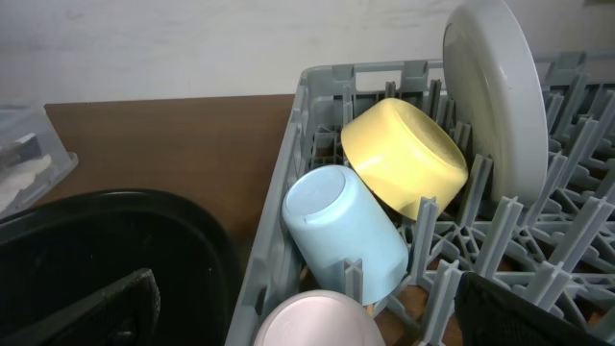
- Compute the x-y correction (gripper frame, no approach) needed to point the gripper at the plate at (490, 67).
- 120mm right, then 50mm up.
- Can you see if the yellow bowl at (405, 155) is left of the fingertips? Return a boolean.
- False
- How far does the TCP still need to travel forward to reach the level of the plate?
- ~139mm.
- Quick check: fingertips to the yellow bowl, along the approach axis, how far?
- ~150mm.
